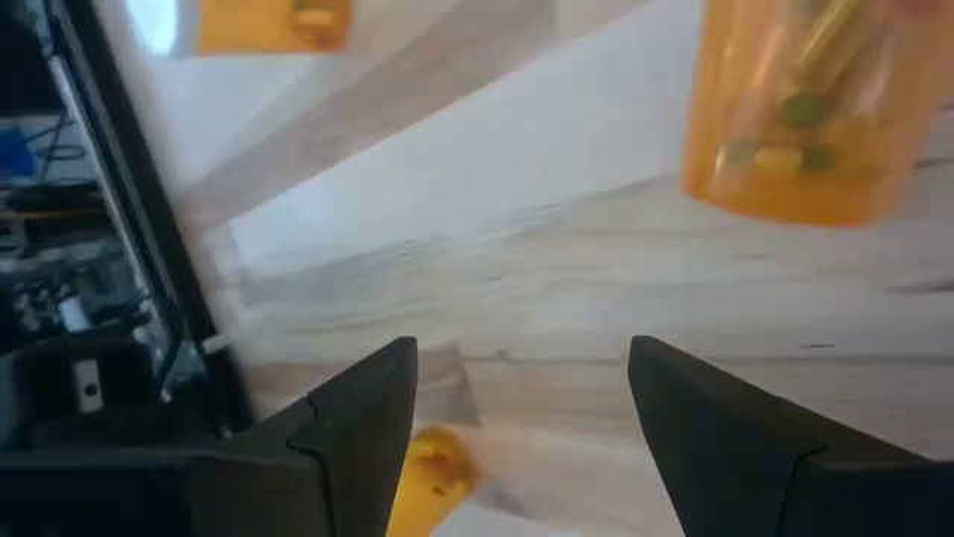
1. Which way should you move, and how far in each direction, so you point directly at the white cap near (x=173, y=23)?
Left: 4.3 in, then up: 3.0 in.
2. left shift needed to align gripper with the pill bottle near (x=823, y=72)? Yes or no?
No.
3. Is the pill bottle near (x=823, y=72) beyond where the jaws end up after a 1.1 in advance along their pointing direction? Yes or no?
No.
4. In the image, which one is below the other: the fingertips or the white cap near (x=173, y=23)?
The fingertips.
